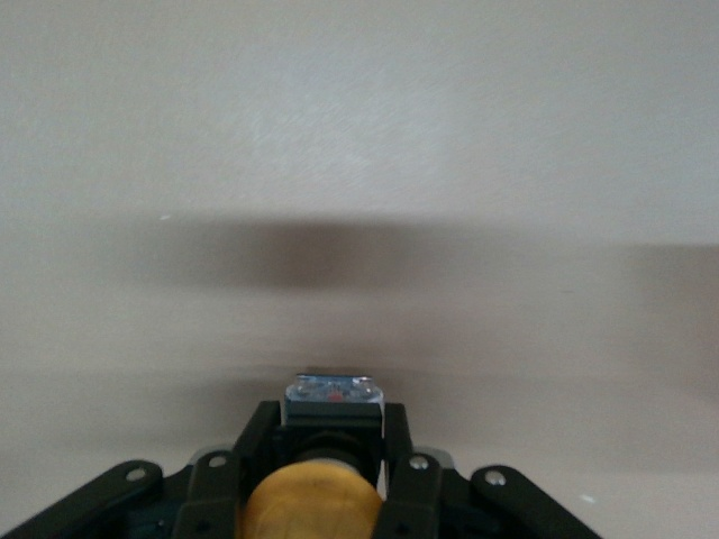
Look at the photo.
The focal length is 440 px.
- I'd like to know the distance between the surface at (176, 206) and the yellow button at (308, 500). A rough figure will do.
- 13 cm
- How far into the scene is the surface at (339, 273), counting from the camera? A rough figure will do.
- Roughly 19 cm from the viewpoint.
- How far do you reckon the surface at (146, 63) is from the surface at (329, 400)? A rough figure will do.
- It's about 15 cm.
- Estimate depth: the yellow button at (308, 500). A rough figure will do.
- That's 11 cm.
